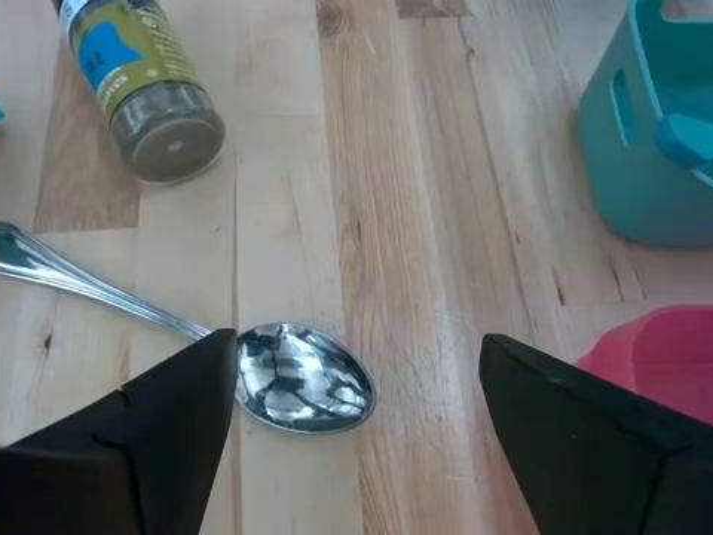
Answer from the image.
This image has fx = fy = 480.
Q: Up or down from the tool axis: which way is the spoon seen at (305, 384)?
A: down
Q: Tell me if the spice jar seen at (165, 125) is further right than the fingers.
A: no
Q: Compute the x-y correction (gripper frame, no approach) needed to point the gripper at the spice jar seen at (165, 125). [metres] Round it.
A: 0.07 m left / 0.04 m up
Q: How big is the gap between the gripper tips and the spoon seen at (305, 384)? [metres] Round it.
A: 0.07 m
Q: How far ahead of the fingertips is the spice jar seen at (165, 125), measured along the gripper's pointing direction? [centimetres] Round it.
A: 10 cm
